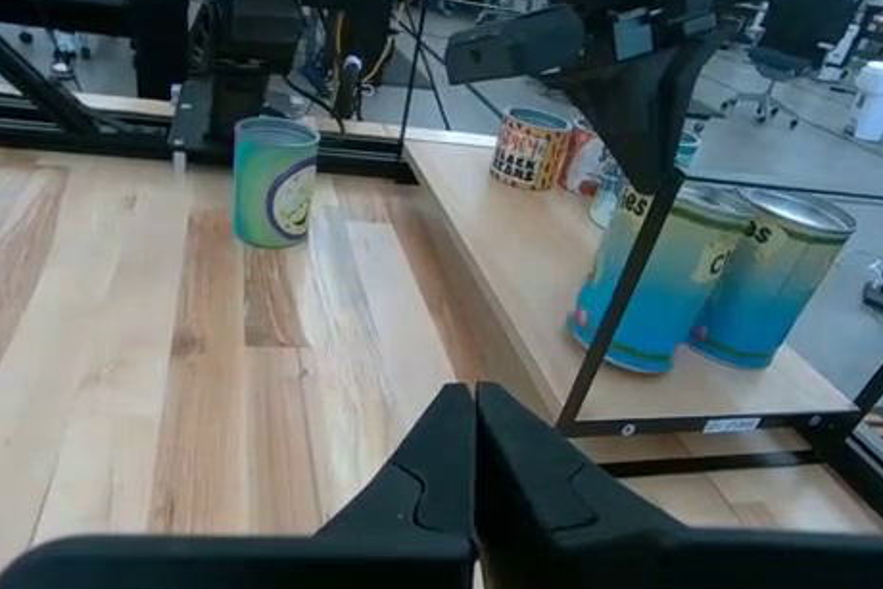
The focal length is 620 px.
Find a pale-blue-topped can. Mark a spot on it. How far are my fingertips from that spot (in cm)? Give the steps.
Where the fingertips would meet: pixel (468, 411), depth ≈ 10.9 cm
Pale-blue-topped can: pixel (275, 141), depth ≈ 47.8 cm
Ahead = object depth - fingertip depth = 47.8 - 10.9 = 36.9 cm
Right of the fingertips ≈ -11.4 cm
Down from the fingertips ≈ -14.7 cm
Distance = √(ahead² + right² + down²) = √(36.9² + (-11.4)² + (-14.7)²) = 41.3 cm
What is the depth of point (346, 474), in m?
0.32
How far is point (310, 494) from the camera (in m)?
0.31
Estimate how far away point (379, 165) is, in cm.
65.8
